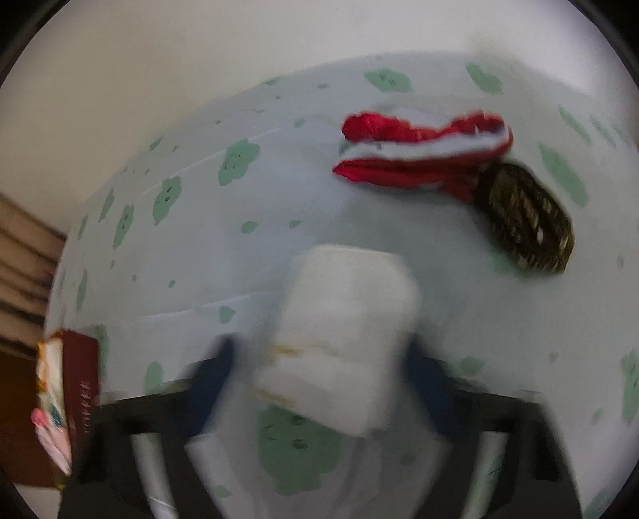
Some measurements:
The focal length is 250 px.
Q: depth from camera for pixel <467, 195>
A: 129 mm
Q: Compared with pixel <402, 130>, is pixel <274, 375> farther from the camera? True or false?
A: false
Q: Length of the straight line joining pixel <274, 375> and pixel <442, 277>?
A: 108 mm
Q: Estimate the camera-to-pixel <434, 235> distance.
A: 141 mm
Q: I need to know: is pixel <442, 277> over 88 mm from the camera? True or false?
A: true
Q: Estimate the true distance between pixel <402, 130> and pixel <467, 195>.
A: 59 mm
